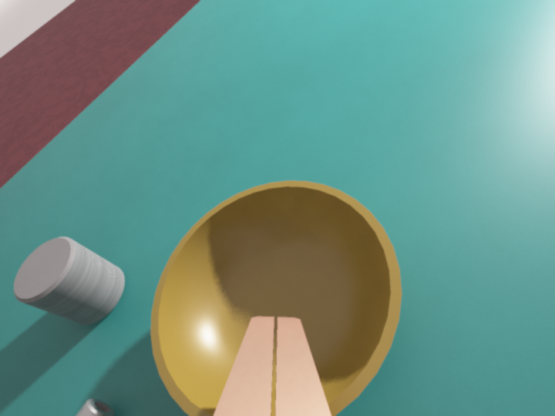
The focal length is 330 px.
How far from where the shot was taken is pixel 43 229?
0.218 meters

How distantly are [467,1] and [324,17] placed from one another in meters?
0.098

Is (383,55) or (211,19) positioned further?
(211,19)

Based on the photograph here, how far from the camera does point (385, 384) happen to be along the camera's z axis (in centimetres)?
10.6

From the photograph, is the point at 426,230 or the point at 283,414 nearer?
the point at 283,414

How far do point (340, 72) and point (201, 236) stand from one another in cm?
14.1

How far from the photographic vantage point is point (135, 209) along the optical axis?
199 mm

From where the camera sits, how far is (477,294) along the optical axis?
11.2 centimetres

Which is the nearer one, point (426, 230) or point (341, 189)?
point (426, 230)

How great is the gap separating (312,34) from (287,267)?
7.52 inches

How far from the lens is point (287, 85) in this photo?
0.219m

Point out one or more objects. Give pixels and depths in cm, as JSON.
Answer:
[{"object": "cylinder", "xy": [69, 281], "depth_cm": 13.9}, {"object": "bowl", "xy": [277, 273], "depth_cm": 13.8}]

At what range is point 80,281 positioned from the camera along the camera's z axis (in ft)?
0.469

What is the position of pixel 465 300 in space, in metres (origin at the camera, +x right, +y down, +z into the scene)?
(0.064, 0.031, 0.113)

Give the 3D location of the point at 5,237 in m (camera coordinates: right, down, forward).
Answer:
(-0.188, 0.021, 0.228)

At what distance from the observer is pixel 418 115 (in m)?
0.167

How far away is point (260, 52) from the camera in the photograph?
0.257 m

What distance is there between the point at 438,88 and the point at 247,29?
0.606 ft
